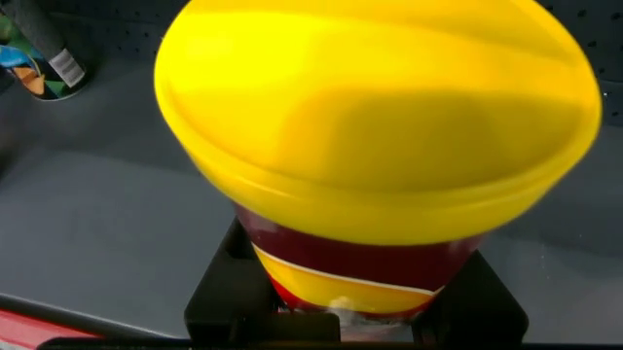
If I'm looking through this camera, how far away is pixel (x=601, y=30), in inches? A rough figure will do.
Answer:
Around 10in
Say the depth of pixel (x=22, y=227). I need it in inches. A rough figure will do.
Answer:
Around 10in
Please report the distance between the lens and pixel (x=138, y=100). I need it in inches. A rough figure will do.
Answer:
Around 14in
